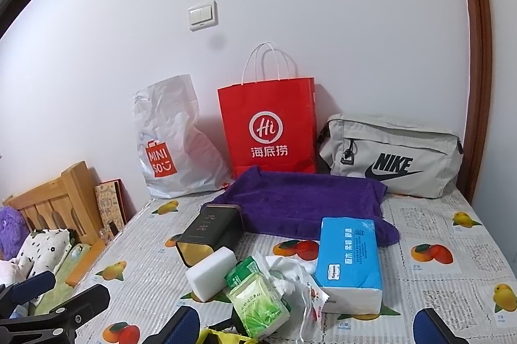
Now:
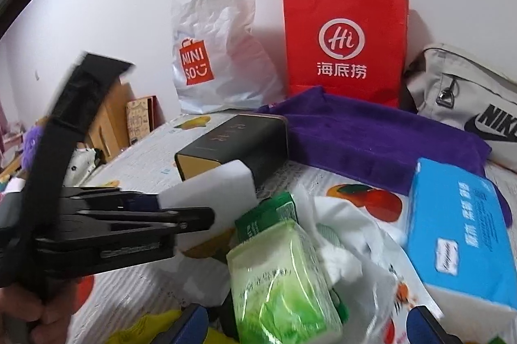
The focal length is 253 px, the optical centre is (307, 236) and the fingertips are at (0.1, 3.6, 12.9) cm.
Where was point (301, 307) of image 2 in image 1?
[269, 307]
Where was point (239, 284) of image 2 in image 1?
[239, 304]
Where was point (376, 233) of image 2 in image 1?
[299, 269]
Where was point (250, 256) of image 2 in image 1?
[240, 292]
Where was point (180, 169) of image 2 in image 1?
[180, 252]
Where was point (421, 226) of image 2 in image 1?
[321, 260]
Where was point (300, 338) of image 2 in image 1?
[271, 319]
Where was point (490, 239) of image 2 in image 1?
[361, 257]
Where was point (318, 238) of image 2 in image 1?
[271, 277]
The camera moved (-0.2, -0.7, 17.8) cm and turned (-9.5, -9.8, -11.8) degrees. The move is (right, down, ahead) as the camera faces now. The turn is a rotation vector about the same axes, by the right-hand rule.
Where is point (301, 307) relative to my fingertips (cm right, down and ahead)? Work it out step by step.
Same point in image 1: (269, 307)
Lens distortion: small
Corrected for the turn = (269, 307) rotated by (9.5, 9.8, 11.8) degrees = (304, 258)
Parallax in y = 258 − 307 = -49 px
Pixels from centre = 258 − 236 = 22 px
Depth = (focal length × move down − pixels from centre × move ahead) ÷ parallax = (253 × (-0.7) − 22 × 17.8) ÷ (-49) = (-177.1 − 391.6) ÷ (-49) = -568.7 ÷ (-49) = 11.6 cm
Right of the camera = (x − centre x) × depth ÷ focal length = (301 − 307) × 11.6 ÷ 253 = -0.3 cm
Down from the camera = (y − centre y) × depth ÷ focal length = (307 − 236) × 11.6 ÷ 253 = 3.3 cm
Offset = (right, down, depth) − fingertips = (-0.3, 3.3, 11.6) − (0.1, 3.6, 12.9) = (-0.4, -0.3, -1.3) cm
Is that point where the fingertips would close? yes
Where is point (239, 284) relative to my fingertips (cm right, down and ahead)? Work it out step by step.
Same point in image 1: (239, 304)
Lens distortion: too large to triangulate
Estimated depth ≈ 14.3 cm
Right of the camera ≈ -4.0 cm
Down from the camera ≈ 2.8 cm
Offset = (right, down, depth) − fingertips = (-4.0, 2.8, 14.3) − (0.1, 3.6, 12.9) = (-4.1, -0.8, 1.4) cm
Is that point where the fingertips would close? no
